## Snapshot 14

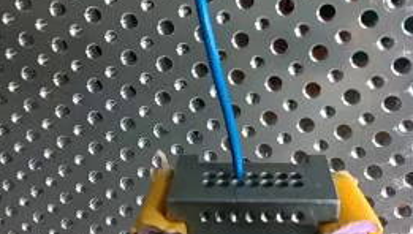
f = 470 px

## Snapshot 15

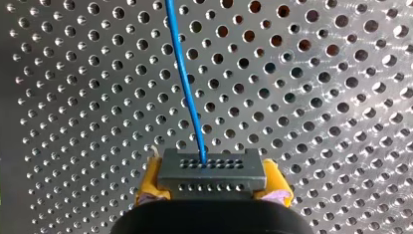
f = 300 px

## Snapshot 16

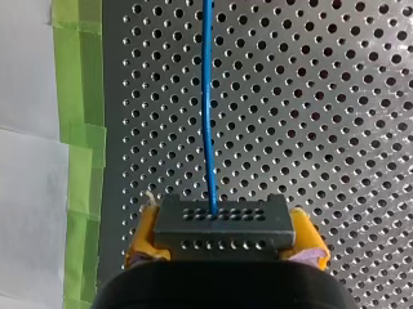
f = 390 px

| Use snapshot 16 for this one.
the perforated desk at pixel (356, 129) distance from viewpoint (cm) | 37 |
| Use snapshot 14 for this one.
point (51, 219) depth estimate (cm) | 32 |
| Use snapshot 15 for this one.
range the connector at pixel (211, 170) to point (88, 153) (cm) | 20 |
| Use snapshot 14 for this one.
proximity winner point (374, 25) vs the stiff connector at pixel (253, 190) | stiff connector at pixel (253, 190) |
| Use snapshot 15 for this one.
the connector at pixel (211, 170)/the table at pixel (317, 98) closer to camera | connector |
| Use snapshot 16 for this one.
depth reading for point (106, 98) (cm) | 41 |
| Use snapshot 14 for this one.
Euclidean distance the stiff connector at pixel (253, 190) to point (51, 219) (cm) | 24 |
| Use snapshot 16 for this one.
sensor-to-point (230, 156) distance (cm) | 40 |
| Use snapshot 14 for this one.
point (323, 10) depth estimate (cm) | 23 |
